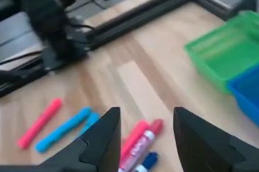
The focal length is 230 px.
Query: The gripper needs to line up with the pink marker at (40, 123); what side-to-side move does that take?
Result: 18.2 cm to the left or so.
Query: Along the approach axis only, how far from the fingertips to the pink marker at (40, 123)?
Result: 30.8 cm.
